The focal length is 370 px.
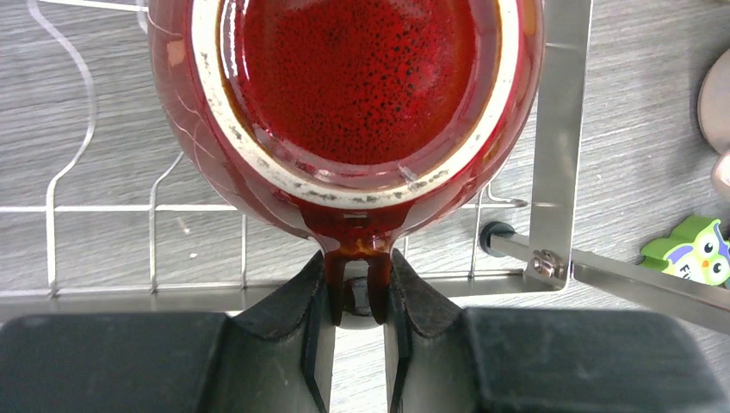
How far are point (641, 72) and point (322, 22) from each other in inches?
10.47

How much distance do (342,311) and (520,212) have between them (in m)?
0.176

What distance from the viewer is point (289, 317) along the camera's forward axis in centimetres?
7.8

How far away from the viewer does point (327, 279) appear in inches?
4.57

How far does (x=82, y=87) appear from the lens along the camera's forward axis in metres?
0.189

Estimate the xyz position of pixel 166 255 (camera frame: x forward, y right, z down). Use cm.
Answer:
(20.8, -11.2, 2.6)

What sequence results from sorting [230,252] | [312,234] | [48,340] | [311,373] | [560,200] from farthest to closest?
1. [230,252]
2. [560,200]
3. [312,234]
4. [311,373]
5. [48,340]

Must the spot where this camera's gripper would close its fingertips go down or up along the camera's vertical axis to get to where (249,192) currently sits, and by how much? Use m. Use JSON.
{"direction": "up", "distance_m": 0.022}

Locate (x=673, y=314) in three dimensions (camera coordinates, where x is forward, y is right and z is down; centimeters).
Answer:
(13.4, 11.3, 3.9)

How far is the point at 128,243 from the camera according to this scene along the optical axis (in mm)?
203

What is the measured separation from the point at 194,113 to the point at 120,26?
0.462 feet

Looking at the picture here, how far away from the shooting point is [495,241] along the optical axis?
0.767 feet

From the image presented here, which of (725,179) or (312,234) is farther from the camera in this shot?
(725,179)

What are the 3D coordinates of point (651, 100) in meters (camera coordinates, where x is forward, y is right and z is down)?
(0.262, 0.204, -0.077)

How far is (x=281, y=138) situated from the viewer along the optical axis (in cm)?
9.8

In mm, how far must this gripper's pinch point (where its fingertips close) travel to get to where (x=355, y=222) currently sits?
47

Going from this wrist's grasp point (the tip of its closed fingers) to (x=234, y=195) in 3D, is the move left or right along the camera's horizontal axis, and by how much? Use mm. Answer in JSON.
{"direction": "left", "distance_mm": 35}

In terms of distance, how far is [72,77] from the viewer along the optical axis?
0.615 feet

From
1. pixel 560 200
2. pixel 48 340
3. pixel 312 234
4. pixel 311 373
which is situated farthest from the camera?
pixel 560 200

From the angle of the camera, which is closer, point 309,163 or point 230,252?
point 309,163

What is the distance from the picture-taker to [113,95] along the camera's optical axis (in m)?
0.192

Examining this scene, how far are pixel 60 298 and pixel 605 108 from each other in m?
0.357

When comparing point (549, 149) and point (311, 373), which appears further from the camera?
point (549, 149)

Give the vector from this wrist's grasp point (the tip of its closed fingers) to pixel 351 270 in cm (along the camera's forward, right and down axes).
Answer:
(-3.5, -0.2, 0.1)

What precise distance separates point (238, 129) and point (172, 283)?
15.4 centimetres

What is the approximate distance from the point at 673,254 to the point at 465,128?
0.257m

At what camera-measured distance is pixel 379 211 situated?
102 mm
